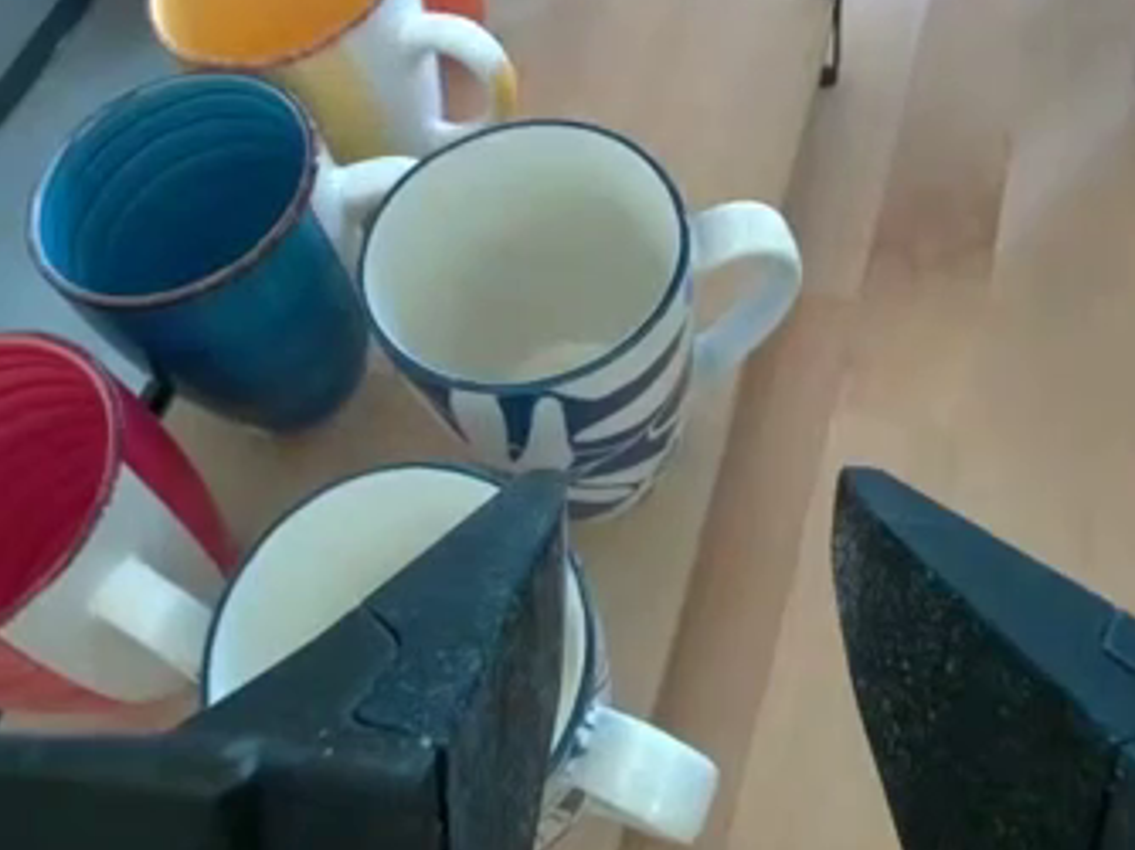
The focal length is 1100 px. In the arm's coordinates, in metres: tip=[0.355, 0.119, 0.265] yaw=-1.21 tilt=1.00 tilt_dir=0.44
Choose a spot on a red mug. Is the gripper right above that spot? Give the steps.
Red mug: at (15, 447)
Where the gripper would land: below the picture
Offset right in the picture ≈ -0.195 m
Offset up in the picture ≈ 0.107 m
Picture right, in the arm's axes = (cos(yaw), sin(yaw)) = (cos(-1.21), sin(-1.21)) = (0.353, -0.936)
Picture up, in the arm's axes = (-sin(yaw), cos(yaw)) = (0.936, 0.353)
Move = offset right × picture right + offset up × picture up = -0.195 × (0.353, -0.936) + 0.107 × (0.936, 0.353) = (0.031, 0.220) m
Target = tip + move = (0.355, 0.119) + (0.031, 0.220) = (0.386, 0.339) m
Distance to move = √(0.031² + 0.220²) = 0.222 m
Lined up (within 0.02 m)? 0.222 ≥ 0.02, so no
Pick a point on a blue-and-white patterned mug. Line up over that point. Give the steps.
Blue-and-white patterned mug: at (535, 260)
Where the gripper would land: below the picture
Offset right in the picture ≈ -0.044 m
Offset up in the picture ≈ 0.144 m
Picture right, in the arm's axes = (cos(yaw), sin(yaw)) = (cos(-1.21), sin(-1.21)) = (0.353, -0.936)
Picture up, in the arm's axes = (-sin(yaw), cos(yaw)) = (0.936, 0.353)
Move = offset right × picture right + offset up × picture up = -0.044 × (0.353, -0.936) + 0.144 × (0.936, 0.353) = (0.119, 0.092) m
Target = tip + move = (0.355, 0.119) + (0.119, 0.092) = (0.474, 0.211) m
Distance to move = √(0.119² + 0.092²) = 0.150 m
Lined up to begin with (within 0.02 m)? 0.150 ≥ 0.02, so no
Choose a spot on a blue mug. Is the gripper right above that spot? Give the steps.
Blue mug: at (195, 202)
Where the gripper would land: below the picture
Offset right in the picture ≈ -0.160 m
Offset up in the picture ≈ 0.194 m
Picture right, in the arm's axes = (cos(yaw), sin(yaw)) = (cos(-1.21), sin(-1.21)) = (0.353, -0.936)
Picture up, in the arm's axes = (-sin(yaw), cos(yaw)) = (0.936, 0.353)
Move = offset right × picture right + offset up × picture up = -0.160 × (0.353, -0.936) + 0.194 × (0.936, 0.353) = (0.125, 0.218) m
Target = tip + move = (0.355, 0.119) + (0.125, 0.218) = (0.480, 0.337) m
Distance to move = √(0.125² + 0.218²) = 0.251 m
Lined up (within 0.02 m)? 0.251 ≥ 0.02, so no
